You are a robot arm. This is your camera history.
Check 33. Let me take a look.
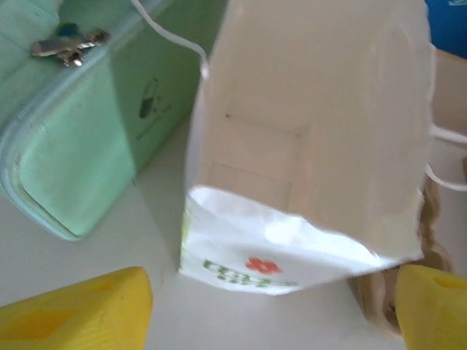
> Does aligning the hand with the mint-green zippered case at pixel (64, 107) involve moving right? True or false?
False
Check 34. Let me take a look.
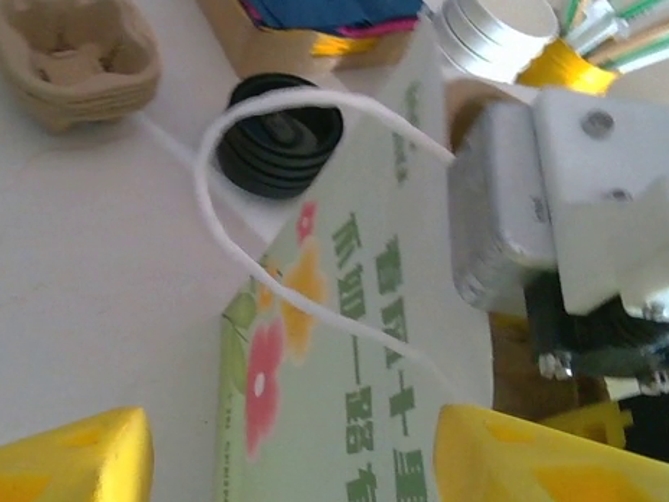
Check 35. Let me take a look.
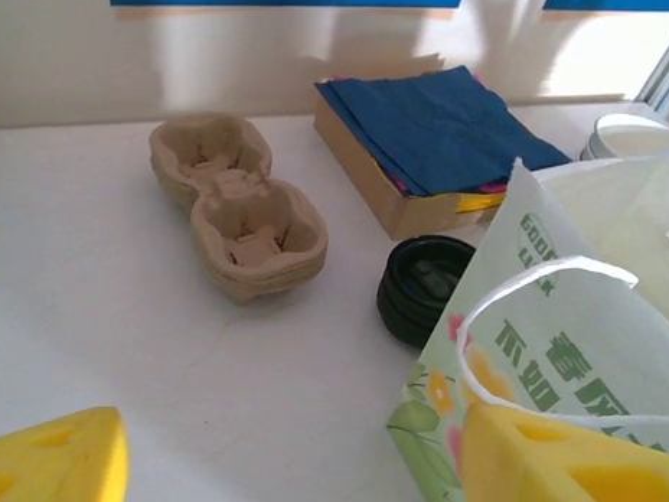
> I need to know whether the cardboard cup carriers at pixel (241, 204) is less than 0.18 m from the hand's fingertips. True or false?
False
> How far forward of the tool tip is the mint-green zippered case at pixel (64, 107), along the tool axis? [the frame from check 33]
0.122 m
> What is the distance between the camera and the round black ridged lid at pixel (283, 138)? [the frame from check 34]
0.430 m
